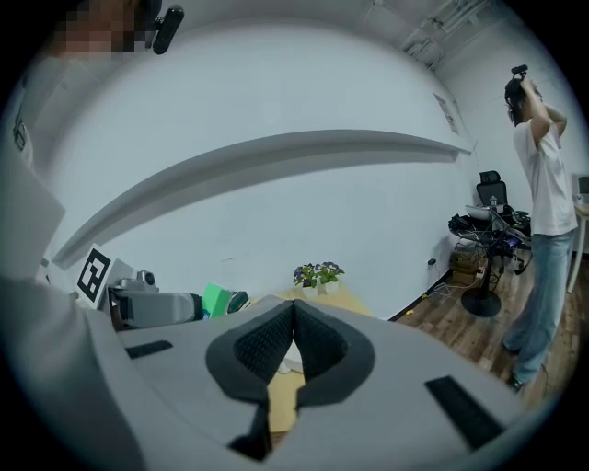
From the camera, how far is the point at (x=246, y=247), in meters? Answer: approx. 0.703 m
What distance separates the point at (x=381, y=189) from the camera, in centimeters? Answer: approx. 82.4 cm
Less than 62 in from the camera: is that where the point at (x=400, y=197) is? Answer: yes
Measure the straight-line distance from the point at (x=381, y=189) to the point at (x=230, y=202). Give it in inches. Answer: approx. 36.9 in
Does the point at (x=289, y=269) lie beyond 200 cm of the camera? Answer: no
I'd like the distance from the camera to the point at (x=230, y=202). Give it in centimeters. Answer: approx. 67.0 cm
